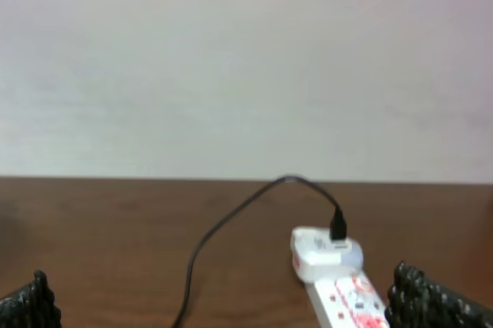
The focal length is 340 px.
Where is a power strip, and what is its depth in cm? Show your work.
Pixel: (328, 261)
Edges: (316, 314), (374, 290)
Size in the image = √((374 − 316)² + (314 − 290)²) = 63 px
Real size ≈ 6.6 cm
Depth = focal length × real size / size in the image = 340 × 6.6 / 63 = 35.6 cm
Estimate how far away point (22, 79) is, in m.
0.563
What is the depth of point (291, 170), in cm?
63.8
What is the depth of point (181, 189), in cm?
60.6
